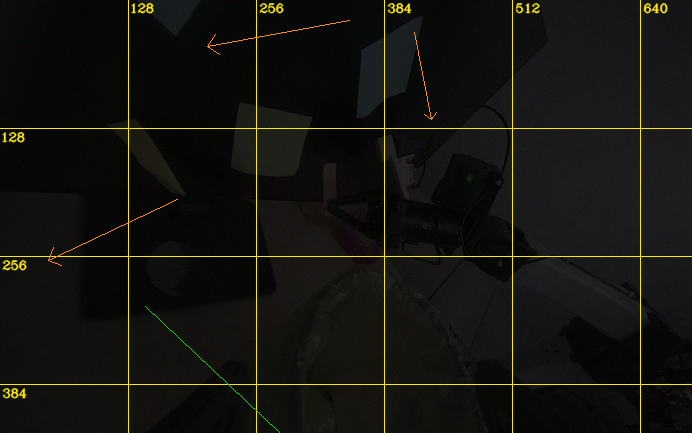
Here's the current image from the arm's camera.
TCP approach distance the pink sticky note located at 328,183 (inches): 11.3
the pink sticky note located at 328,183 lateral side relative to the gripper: left
